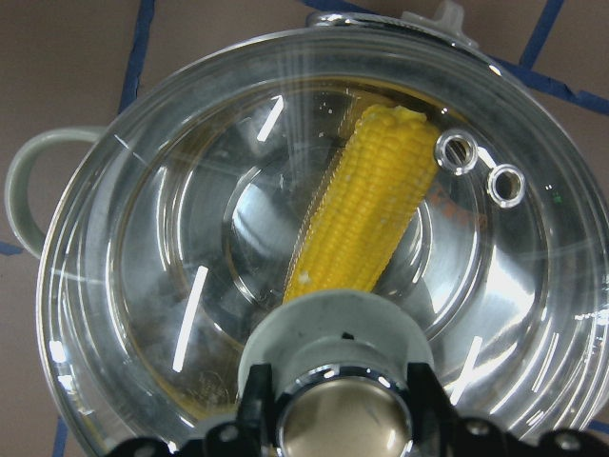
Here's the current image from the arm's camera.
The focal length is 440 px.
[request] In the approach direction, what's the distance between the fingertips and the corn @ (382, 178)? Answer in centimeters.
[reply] 6.5 centimeters
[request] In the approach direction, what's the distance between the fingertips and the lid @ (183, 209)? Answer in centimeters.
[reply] 10.9 centimeters
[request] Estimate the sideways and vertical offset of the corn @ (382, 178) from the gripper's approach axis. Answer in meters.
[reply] right by 0.025 meters, then up by 0.075 meters
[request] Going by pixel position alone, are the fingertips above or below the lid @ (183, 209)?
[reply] below
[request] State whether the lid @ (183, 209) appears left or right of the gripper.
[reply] left
